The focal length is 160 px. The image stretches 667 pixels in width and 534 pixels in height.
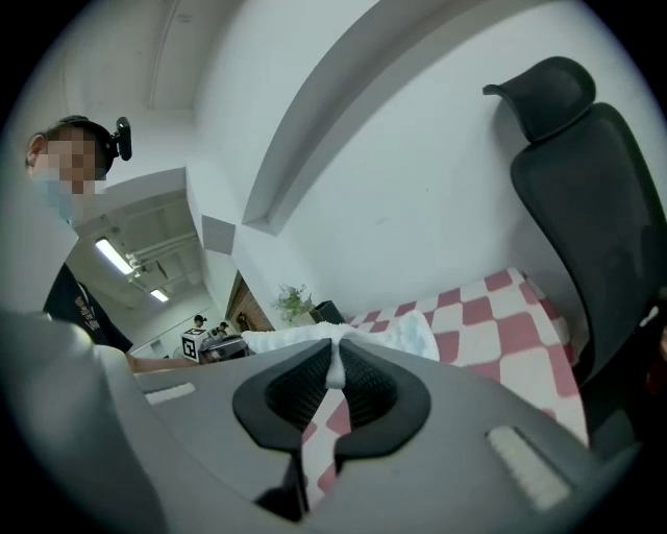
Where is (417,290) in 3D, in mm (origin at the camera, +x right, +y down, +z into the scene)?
(284, 96, 503)

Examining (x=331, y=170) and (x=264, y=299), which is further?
(x=264, y=299)

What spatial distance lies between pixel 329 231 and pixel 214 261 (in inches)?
79.63

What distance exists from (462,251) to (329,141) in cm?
56.6

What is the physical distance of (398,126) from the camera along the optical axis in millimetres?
345

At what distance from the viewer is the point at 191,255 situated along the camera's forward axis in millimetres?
3023

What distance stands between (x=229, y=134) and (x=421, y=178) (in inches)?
35.24

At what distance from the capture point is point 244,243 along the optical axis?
0.782 m

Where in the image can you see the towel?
[314,334]

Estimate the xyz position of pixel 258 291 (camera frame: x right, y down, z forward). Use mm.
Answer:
(-477, 181, 920)

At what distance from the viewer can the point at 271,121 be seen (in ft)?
1.310

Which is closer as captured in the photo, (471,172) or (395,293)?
(471,172)

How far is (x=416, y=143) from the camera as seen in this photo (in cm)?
34.1

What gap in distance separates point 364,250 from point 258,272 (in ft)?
1.856

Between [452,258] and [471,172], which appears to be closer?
[471,172]

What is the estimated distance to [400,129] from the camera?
0.346 m

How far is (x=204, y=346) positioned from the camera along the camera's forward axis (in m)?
0.294

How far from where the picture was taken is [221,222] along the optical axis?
29.29 inches
